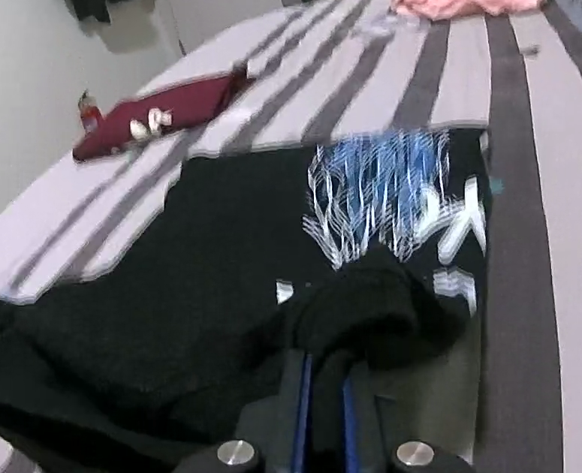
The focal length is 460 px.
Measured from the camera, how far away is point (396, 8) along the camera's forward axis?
2.795ft

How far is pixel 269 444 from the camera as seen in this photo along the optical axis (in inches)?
3.25

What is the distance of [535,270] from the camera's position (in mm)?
245

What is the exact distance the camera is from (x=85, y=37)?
7.378 ft

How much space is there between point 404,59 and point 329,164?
0.351m

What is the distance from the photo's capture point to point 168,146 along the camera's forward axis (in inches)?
24.79

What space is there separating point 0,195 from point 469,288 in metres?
2.152

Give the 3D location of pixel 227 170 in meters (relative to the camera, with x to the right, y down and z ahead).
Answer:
(-0.056, -0.059, 0.407)

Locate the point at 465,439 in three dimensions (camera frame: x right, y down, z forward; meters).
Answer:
(0.078, 0.092, 0.185)

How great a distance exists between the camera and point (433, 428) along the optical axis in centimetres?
19.6

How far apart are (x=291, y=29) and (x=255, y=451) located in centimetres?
107.9

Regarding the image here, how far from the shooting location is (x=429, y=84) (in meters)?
0.507

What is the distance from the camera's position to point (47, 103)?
6.756 ft

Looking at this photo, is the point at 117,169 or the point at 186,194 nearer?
the point at 186,194

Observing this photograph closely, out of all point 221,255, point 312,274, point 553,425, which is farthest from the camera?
point 221,255

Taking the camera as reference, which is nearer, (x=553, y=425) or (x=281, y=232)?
(x=553, y=425)

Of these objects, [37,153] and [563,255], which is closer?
[563,255]

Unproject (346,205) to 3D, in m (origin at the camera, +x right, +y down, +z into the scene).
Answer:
(0.037, -0.021, 0.310)

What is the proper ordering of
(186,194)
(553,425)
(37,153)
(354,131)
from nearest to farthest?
(553,425)
(186,194)
(354,131)
(37,153)

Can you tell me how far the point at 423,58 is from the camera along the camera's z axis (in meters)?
0.592

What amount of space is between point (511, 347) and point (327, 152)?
21.9cm

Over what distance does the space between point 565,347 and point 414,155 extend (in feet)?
0.606

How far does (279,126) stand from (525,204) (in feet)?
1.073
